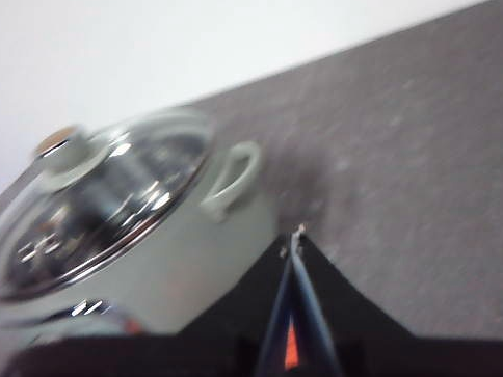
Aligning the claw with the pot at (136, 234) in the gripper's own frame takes 0.107 m to the left and 0.096 m down.
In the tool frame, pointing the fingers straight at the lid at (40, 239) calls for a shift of 0.249 m to the left and 0.174 m down.
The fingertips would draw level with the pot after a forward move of 0.167 m.
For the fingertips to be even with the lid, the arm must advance 0.290 m.
